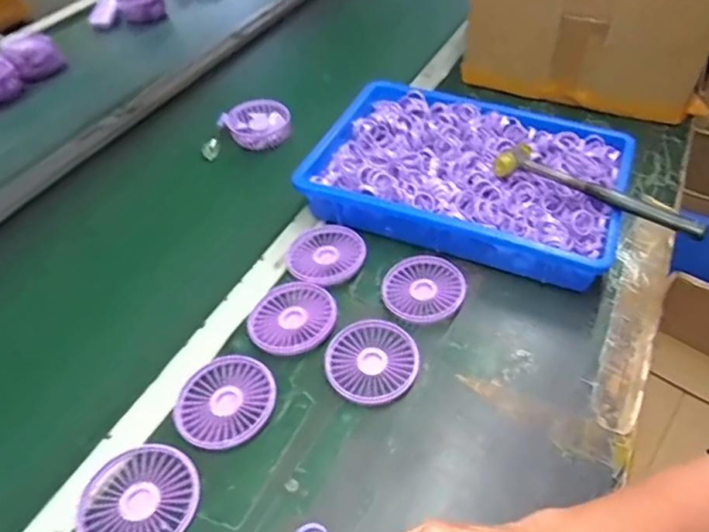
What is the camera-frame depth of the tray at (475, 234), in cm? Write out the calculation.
Edge pixels: (301, 161), (619, 240)
Physical size parallel to the image plane ≈ 41.3 cm
Size in the image = √((619 - 301)² + (240 - 161)²) = 328 px
Focal length ≈ 530 px
Distance = focal length · physical size / size in the image = 530 · 41.3 / 328 = 66.7 cm
